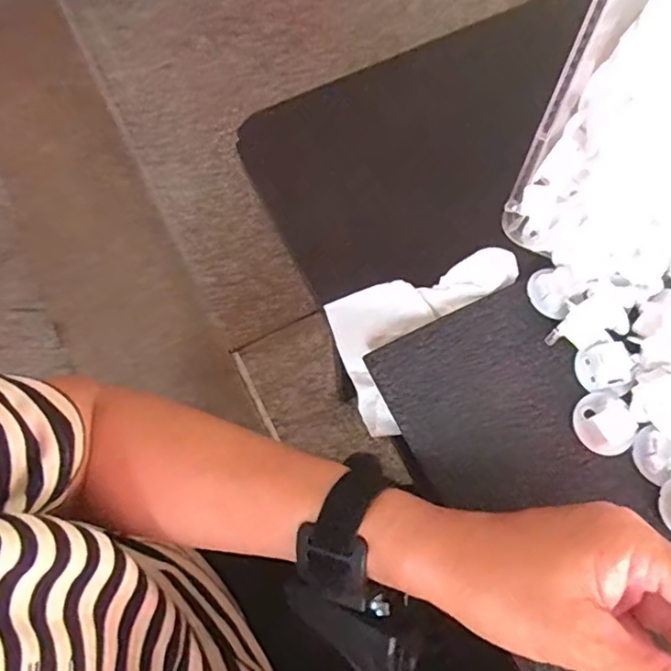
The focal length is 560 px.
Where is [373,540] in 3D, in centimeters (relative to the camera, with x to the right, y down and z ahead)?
(1.7, 9.1, 25.0)

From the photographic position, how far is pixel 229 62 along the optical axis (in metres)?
1.416

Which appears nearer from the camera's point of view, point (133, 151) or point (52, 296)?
point (52, 296)

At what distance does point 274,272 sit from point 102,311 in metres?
0.374

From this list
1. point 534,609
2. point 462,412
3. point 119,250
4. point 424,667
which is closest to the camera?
point 534,609

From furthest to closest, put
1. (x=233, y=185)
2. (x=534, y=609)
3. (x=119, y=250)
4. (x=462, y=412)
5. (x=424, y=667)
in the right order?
(x=233, y=185) > (x=119, y=250) > (x=424, y=667) > (x=462, y=412) > (x=534, y=609)

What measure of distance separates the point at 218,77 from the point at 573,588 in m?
1.453

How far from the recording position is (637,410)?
299 millimetres

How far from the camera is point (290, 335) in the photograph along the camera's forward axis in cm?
114.0

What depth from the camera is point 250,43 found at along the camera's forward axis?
1.423 metres

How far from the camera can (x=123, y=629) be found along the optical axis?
266mm

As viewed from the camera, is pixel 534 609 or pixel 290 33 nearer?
pixel 534 609

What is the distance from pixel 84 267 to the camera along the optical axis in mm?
1177

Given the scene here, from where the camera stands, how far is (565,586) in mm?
221

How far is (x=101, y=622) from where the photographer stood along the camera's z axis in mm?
253

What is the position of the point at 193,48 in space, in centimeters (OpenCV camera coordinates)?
(-35.3, -71.6, 140.2)

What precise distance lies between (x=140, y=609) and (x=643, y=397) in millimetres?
278

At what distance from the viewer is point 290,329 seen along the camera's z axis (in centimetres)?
114.6

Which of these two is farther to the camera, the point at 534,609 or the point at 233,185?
the point at 233,185

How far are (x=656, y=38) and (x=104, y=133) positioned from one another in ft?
4.266

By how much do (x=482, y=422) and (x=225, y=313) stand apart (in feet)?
2.998

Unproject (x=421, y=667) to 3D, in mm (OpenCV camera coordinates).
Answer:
(61, 238, 403)

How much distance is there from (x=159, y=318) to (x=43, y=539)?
3.212 ft
